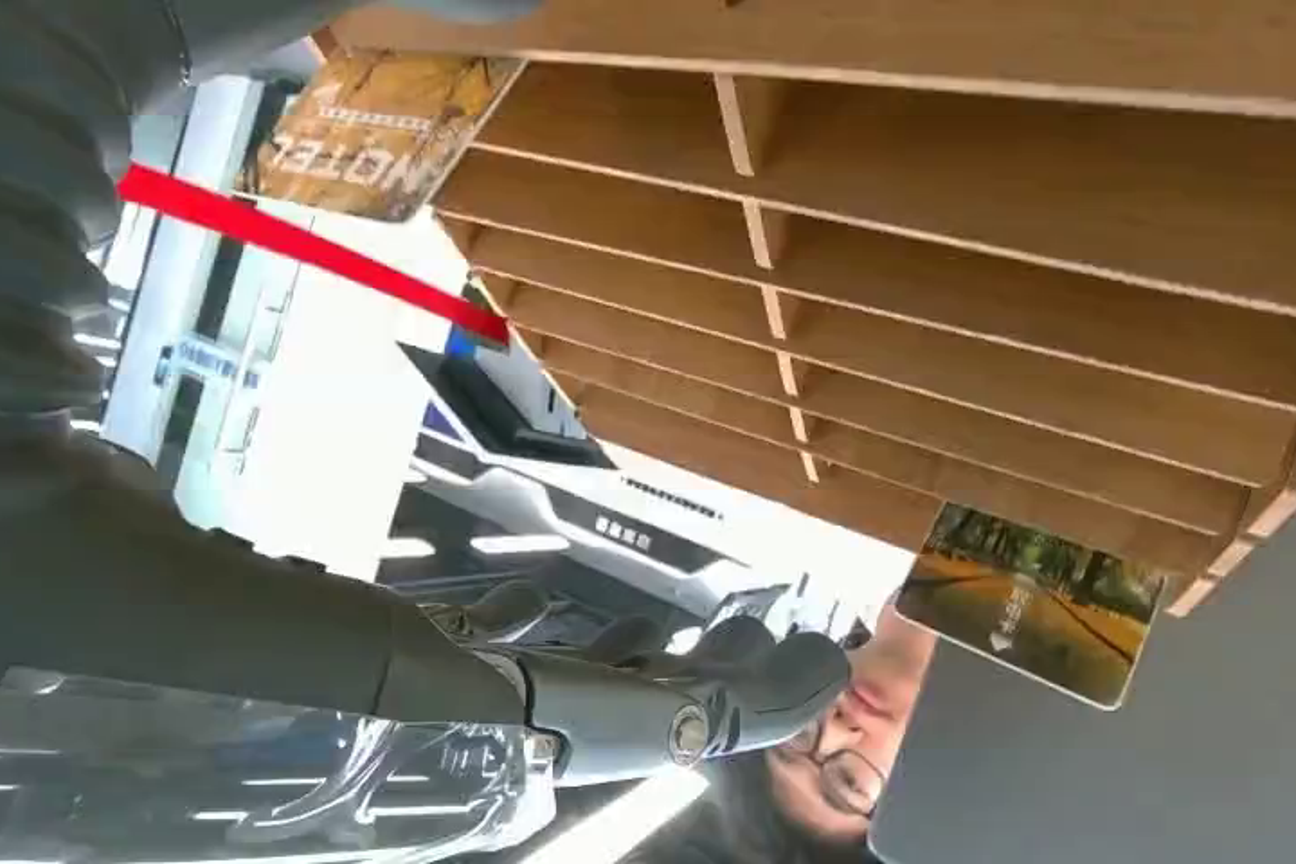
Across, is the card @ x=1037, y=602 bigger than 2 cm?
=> yes
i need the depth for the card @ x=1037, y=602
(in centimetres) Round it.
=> 20 cm
